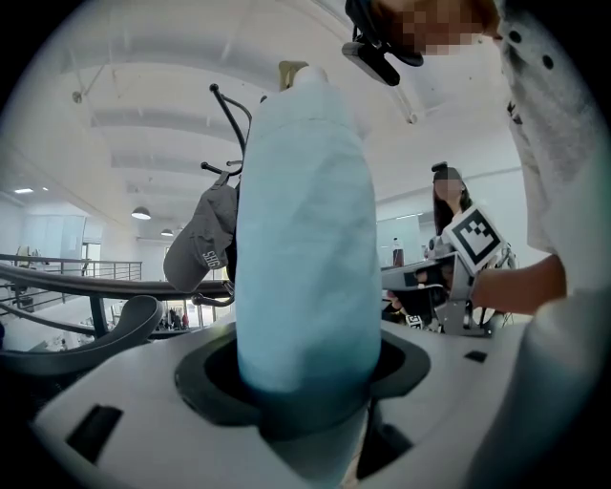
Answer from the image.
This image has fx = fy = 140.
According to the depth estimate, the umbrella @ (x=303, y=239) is 2.4 inches from the camera.
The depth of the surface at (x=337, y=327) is 2.2 inches.
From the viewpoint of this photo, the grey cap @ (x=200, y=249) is 10.0 inches away.
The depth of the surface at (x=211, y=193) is 10.8 inches.
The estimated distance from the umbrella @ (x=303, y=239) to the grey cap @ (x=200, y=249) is 11.3 inches.
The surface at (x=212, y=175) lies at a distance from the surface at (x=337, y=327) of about 181.4 inches.
